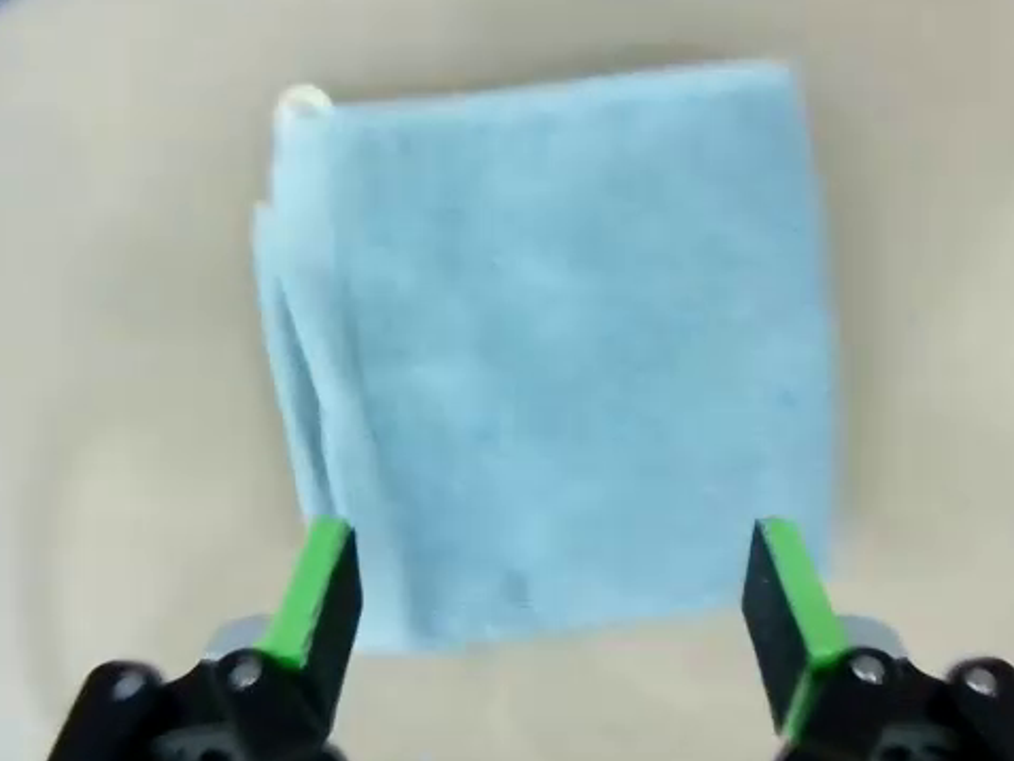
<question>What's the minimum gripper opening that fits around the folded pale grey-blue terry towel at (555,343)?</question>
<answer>19.4 cm</answer>
